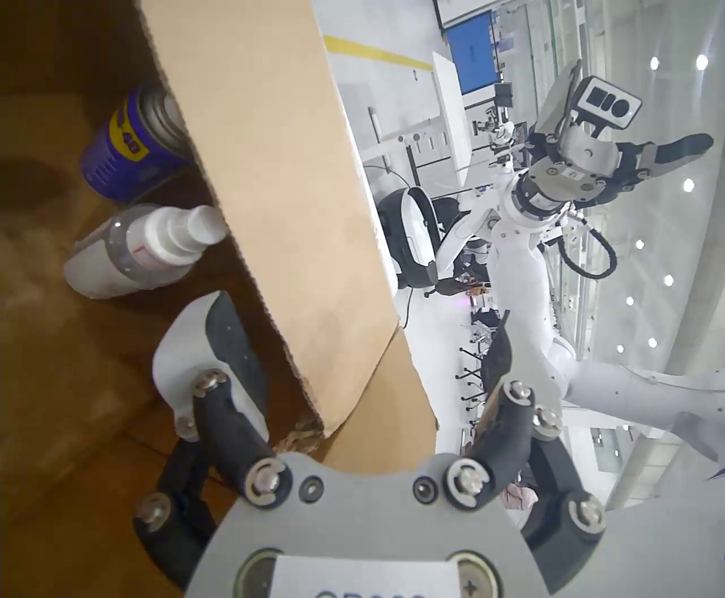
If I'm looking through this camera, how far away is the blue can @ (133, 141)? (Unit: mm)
132 millimetres.
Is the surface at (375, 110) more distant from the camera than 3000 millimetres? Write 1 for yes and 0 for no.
0
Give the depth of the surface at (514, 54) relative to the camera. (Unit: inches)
187.2 inches.
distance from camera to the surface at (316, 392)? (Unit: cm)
12.4 centimetres.
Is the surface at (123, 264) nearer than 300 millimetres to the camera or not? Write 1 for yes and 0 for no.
1
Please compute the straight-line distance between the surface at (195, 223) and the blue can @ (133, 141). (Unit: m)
0.079 metres.
